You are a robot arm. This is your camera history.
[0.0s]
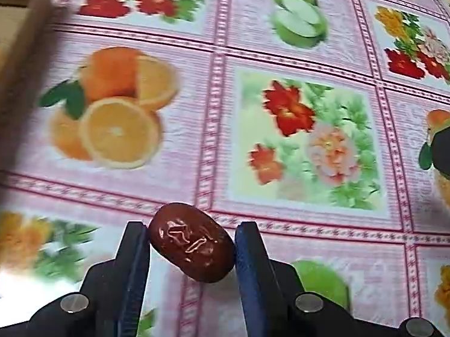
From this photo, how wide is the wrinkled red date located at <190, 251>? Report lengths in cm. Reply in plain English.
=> Width-wise, the wrinkled red date located at <190, 251> comes in at 2.0 centimeters.
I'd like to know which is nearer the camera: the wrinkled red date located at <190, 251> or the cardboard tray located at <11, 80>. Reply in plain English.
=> Between the cardboard tray located at <11, 80> and the wrinkled red date located at <190, 251>, the nearer to the camera turns out to be the wrinkled red date.
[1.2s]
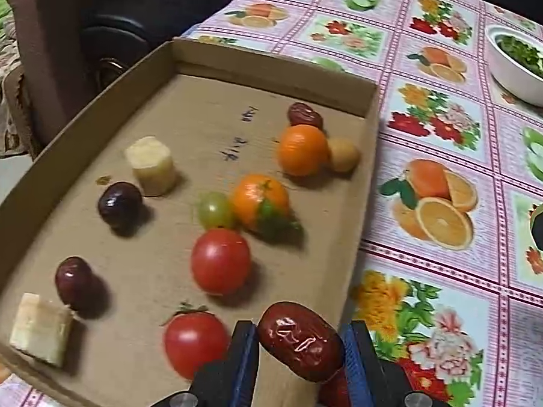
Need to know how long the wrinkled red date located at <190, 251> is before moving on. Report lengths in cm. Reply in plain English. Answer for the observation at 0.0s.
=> Lengthwise, the wrinkled red date located at <190, 251> comes in at around 3.1 centimeters.
